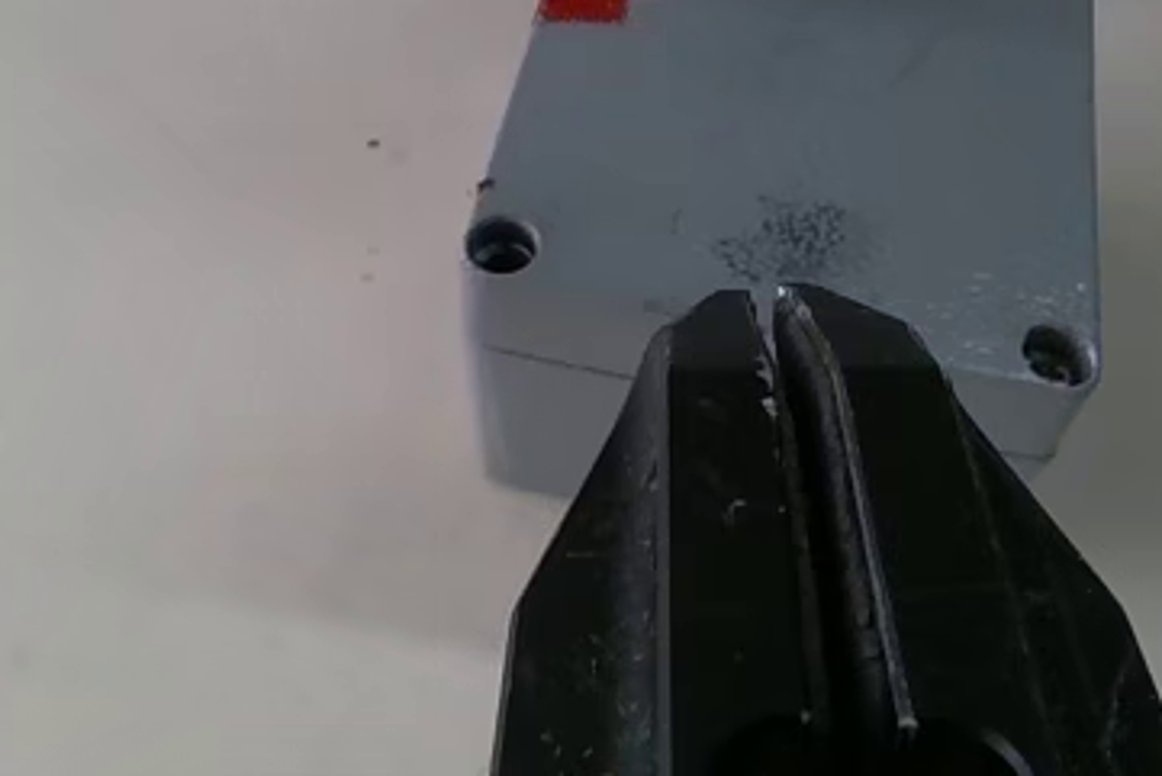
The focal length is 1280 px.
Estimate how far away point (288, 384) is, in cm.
19.3
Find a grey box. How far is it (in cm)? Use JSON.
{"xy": [790, 75], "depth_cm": 16.1}
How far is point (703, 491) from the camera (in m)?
0.068
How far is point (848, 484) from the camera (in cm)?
6.9
